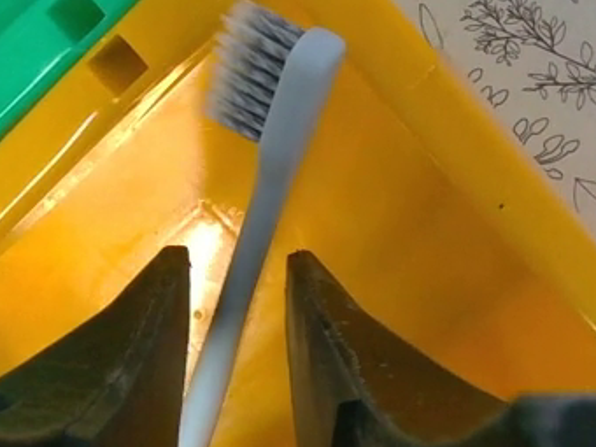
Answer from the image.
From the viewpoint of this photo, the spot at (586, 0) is 7.0 inches away.
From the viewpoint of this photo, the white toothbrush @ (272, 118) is 4.2 inches away.
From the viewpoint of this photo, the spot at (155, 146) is 7.5 inches away.
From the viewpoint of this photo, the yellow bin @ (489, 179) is 4.3 inches away.
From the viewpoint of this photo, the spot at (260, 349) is 8.2 inches away.
